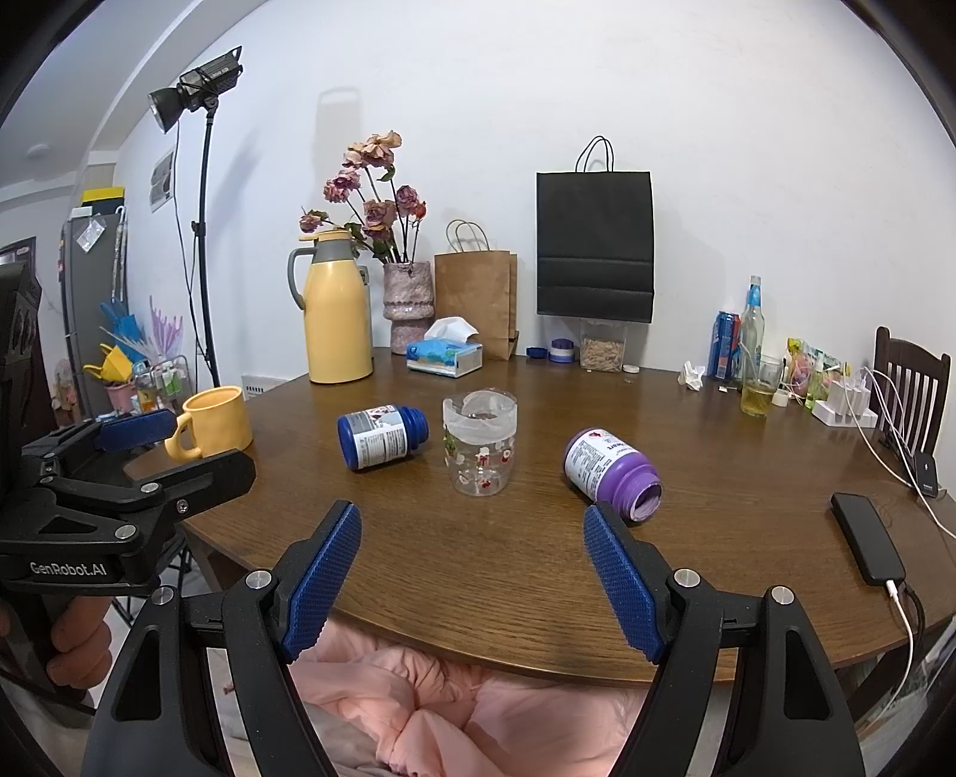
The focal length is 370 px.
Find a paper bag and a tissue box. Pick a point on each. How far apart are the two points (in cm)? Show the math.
Paper bag: at (476, 284), depth ≈ 85.4 cm
Tissue box: at (443, 357), depth ≈ 72.9 cm
Gap in the image plane ≈ 20.8 cm
Depth gap = 85.4 − 72.9 = 12.5 cm
Straight-line distance = √(gap in the image plane² + depth gap²) = √(20.8² + 12.5²) = 24.3 cm
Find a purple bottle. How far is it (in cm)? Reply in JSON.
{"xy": [602, 465], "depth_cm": 30.8}
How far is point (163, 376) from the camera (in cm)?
133.2
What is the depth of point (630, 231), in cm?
63.0
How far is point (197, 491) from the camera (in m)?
0.099
